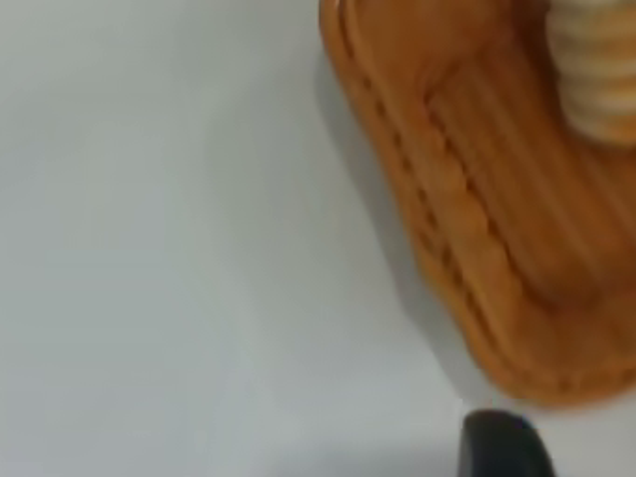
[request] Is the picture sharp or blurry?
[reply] Blurry
[request] What's the depth of the surface at (x=592, y=97) in this frame?
[reply] Maybe 17.4 inches.
[request] How much distance separates the camera from the surface at (x=310, y=295)?
[reply] 18.5 inches, roughly.
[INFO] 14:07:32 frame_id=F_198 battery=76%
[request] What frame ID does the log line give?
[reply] F_198
[request] How much distance lies between the basket near (x=433, y=174) and the surface at (x=138, y=155), point to point?
[reply] Roughly 5.3 inches.
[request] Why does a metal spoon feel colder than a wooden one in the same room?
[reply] Metal conducts heat away from your hand faster than wood does.
[request] does the camera sit more than 10 inches from the basket near (x=433, y=174)
[reply] Yep
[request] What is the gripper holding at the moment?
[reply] The gripper doesn't appear to be holding anything.
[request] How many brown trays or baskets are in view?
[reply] One
